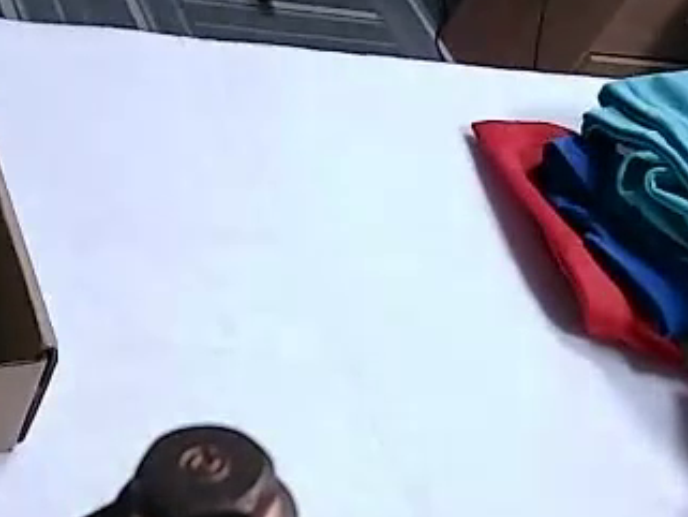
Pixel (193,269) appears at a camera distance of 14.9 inches.
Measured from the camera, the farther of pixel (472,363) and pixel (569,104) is pixel (569,104).
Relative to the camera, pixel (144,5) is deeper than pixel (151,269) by 53.7 inches.
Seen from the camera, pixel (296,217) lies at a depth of 16.8 inches.
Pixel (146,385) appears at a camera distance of 13.2 inches.
